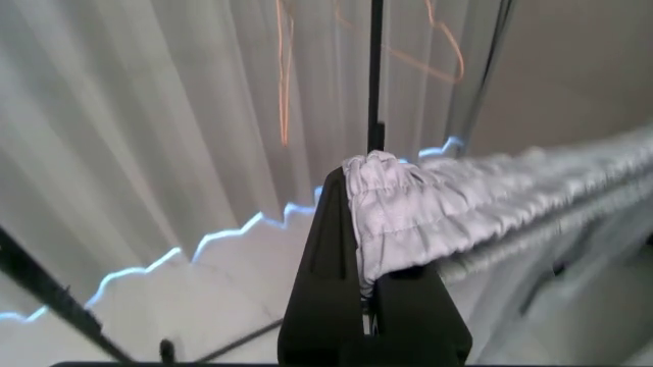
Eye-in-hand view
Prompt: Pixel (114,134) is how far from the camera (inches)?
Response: about 42 in

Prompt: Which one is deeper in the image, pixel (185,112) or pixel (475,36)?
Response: pixel (475,36)

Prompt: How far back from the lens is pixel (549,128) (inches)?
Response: about 53 in

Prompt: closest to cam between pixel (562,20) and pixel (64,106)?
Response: pixel (64,106)

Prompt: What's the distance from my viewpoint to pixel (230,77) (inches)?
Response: about 45 in

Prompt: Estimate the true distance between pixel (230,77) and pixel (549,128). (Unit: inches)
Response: about 50 in

